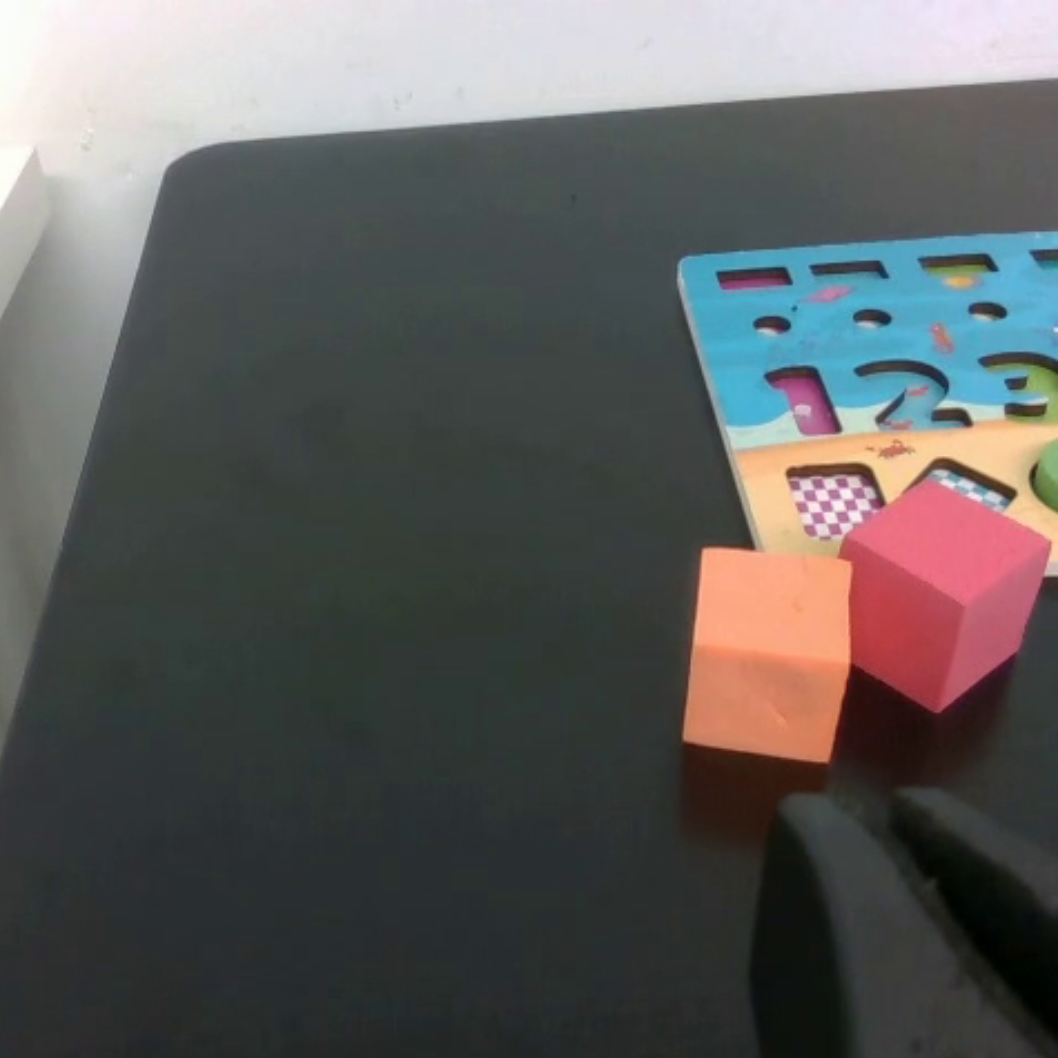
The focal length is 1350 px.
(1) how long is the orange cube actually, not in the image
Solution: About 4.7 cm, I think.
(2) How far off is the orange cube from whoever took this picture?
Solution: Depth: 31.2 cm.
